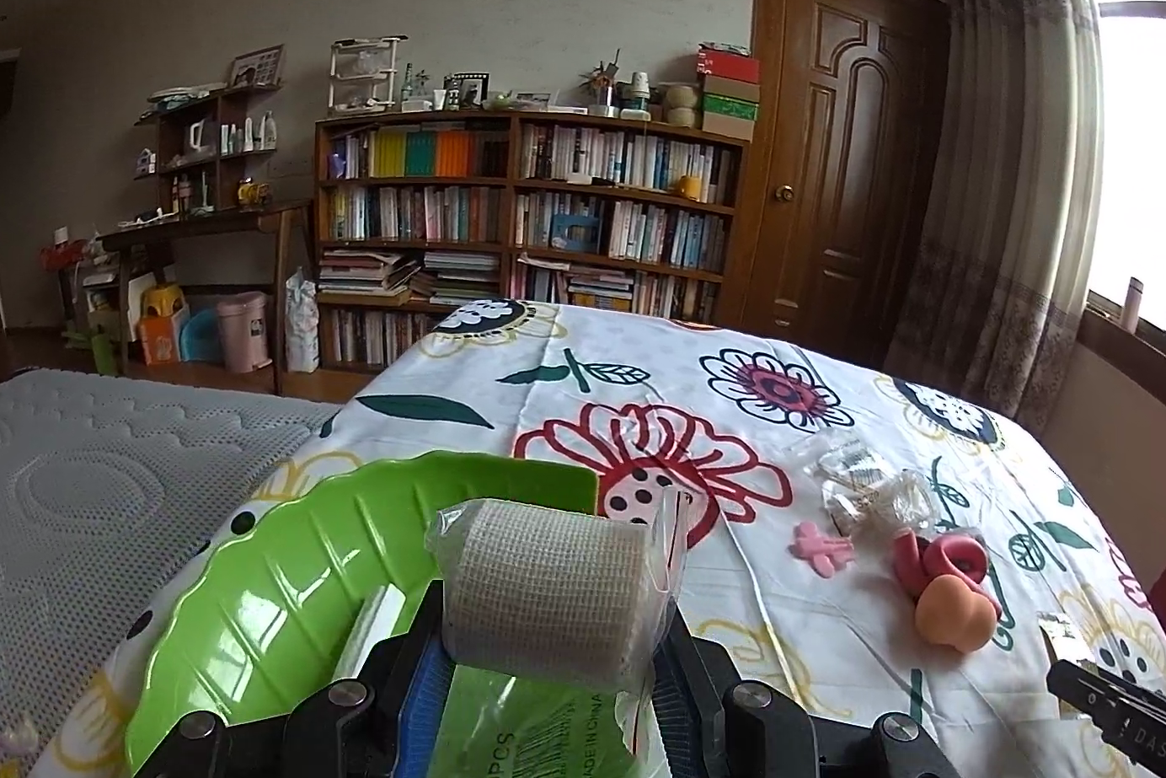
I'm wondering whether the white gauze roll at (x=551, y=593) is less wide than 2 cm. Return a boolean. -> False
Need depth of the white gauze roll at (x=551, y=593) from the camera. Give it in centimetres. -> About 9.6 cm from the camera.
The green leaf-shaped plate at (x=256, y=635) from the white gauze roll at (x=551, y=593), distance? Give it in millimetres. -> Close to 154 mm.
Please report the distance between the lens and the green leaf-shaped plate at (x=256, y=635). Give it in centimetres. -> It's about 18.0 cm away.
